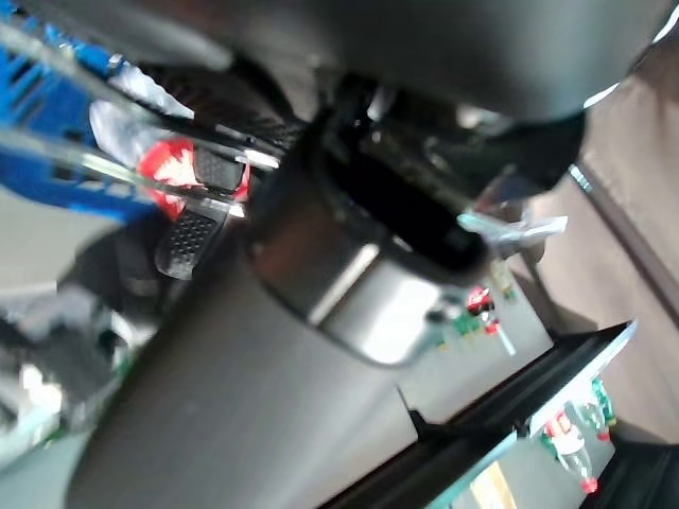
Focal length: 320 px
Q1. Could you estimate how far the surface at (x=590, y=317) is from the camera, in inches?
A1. The depth is 55.6 in.

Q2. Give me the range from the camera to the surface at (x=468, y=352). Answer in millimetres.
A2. Estimated at 1023 mm.

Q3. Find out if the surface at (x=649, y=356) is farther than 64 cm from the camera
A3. yes

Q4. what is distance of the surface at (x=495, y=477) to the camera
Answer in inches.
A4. 23.1 in, roughly.

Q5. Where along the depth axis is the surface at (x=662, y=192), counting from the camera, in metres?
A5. I'd say 1.160 m.

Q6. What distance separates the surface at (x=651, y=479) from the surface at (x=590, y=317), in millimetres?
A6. Close to 648 mm.

